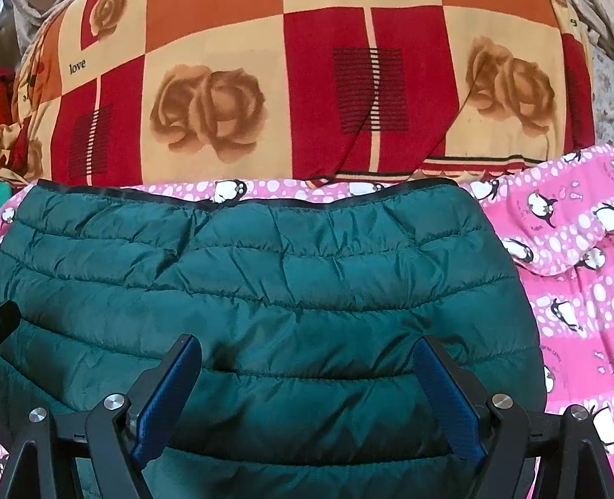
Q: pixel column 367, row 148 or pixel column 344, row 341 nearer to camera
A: Pixel column 344, row 341.
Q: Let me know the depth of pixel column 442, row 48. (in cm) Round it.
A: 36cm.
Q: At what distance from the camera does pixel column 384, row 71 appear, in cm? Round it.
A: 39cm.
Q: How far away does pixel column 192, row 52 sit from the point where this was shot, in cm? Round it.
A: 40cm.
